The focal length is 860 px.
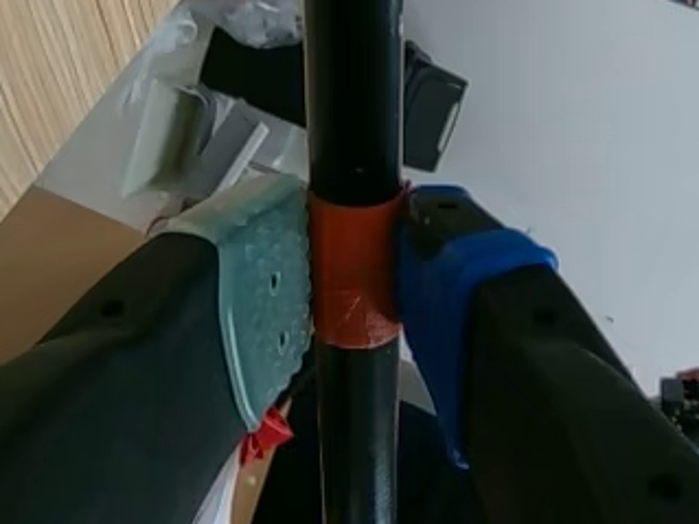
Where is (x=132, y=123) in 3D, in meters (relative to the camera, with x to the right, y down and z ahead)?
(-0.465, -0.301, 1.885)

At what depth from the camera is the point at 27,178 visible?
28.7 centimetres

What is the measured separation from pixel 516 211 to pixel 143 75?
99.8cm

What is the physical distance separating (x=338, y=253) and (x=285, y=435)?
1.786 ft

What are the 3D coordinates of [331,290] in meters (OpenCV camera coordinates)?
(-0.002, 0.004, 0.129)

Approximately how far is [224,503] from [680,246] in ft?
5.701

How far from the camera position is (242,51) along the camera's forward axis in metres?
2.012

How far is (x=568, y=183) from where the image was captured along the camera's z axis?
218.3 cm

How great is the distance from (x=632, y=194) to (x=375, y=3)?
2164 millimetres

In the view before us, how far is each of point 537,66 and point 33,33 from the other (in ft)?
6.609

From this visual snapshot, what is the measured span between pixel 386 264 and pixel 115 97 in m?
1.742

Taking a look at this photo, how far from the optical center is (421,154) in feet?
6.649

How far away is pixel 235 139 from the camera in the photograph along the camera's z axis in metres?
2.057

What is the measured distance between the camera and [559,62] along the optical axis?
212.1 cm

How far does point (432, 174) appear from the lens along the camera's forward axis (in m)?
2.270

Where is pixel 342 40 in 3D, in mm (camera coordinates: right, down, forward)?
(-1, -29, 110)

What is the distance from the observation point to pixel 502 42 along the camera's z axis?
214.9 cm

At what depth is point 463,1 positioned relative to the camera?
2.154m
